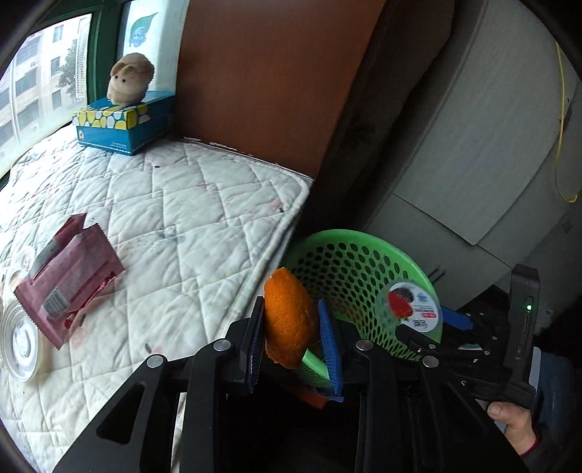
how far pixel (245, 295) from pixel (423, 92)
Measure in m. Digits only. 0.629
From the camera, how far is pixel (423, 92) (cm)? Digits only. 40.4
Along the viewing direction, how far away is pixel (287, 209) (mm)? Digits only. 293
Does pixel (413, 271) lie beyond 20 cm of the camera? Yes.
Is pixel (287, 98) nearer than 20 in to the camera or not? Yes.
